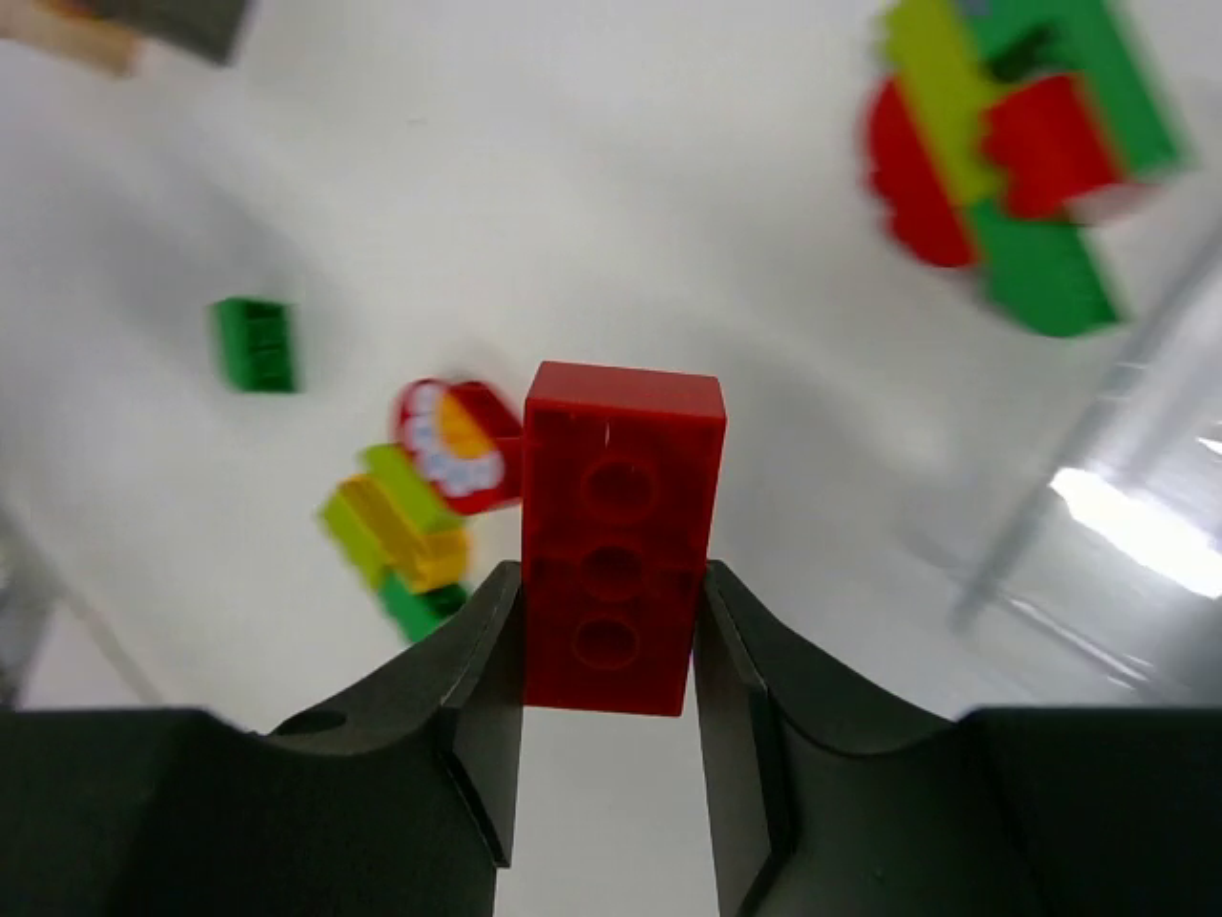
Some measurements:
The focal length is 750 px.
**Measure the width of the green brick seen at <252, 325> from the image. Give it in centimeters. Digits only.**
3.3

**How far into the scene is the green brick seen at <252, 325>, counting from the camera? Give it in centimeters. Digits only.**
36.7

